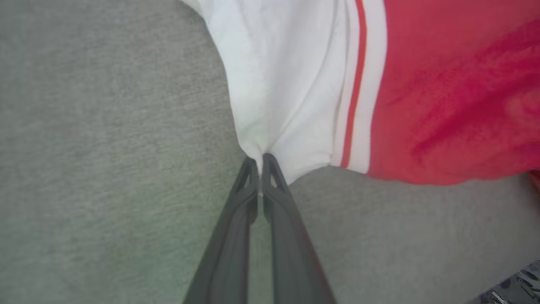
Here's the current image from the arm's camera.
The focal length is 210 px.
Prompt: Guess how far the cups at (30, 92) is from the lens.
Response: I can't spot any cups.

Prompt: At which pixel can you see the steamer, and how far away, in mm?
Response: No steamer in view, so I can't say.

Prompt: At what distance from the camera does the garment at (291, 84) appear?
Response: 105 millimeters

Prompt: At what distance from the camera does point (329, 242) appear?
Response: 108 millimeters

